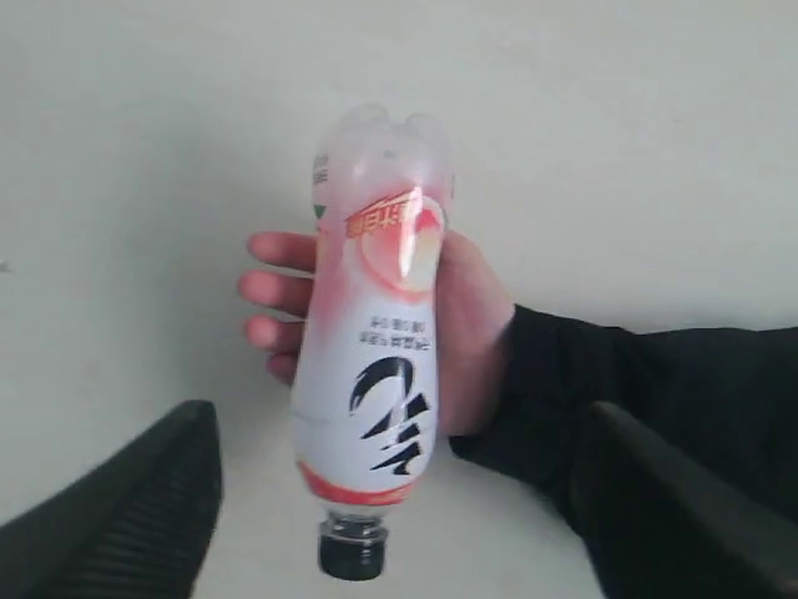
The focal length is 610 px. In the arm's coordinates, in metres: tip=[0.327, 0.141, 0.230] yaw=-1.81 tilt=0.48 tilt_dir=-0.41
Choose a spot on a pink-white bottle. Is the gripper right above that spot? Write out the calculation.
Pink-white bottle: at (364, 398)
Going straight down, the gripper lands at: (351, 381)
Error right in the picture ≈ -0.004 m
Error up in the picture ≈ 0.004 m
Picture right, in the arm's axes = (cos(yaw), sin(yaw)) = (cos(-1.81), sin(-1.81)) = (-0.237, -0.972)
Picture up, in the arm's axes = (-sin(yaw), cos(yaw)) = (0.972, -0.237)
Move = error right × picture right + error up × picture up = -0.004 × (-0.237, -0.972) + 0.004 × (0.972, -0.237) = (0.005, 0.003) m
Goal = tip + move = (0.327, 0.141) + (0.005, 0.003) = (0.332, 0.144) m
Distance to move = √(0.005² + 0.003²) = 0.006 m
Lined up (within 0.02 m)? 0.006 < 0.02, so yes
